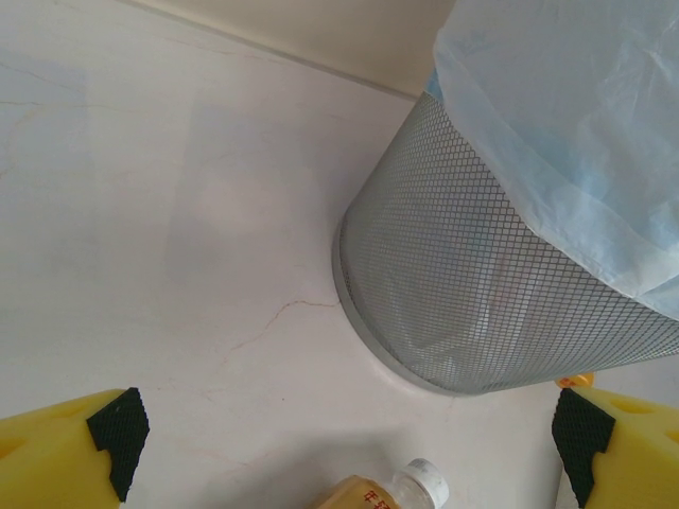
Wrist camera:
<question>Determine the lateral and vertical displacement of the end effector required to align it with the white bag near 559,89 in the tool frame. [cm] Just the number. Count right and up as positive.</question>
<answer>[7.0, 6.2]</answer>
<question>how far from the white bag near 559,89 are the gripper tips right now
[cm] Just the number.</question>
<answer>12.1</answer>
